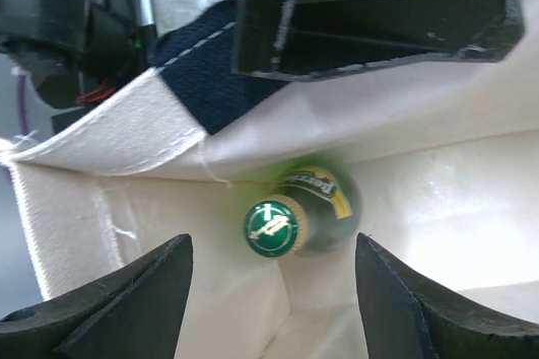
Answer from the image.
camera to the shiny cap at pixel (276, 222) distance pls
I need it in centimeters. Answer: 17.4 cm.
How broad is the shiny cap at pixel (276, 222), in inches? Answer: Just about 1.1 in.
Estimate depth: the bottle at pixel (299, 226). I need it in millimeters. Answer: The bottle at pixel (299, 226) sits about 176 mm away.
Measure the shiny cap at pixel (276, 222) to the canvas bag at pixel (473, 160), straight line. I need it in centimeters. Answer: Roughly 22.2 cm in a straight line.
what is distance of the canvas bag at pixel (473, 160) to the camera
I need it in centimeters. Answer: Roughly 32.5 cm.
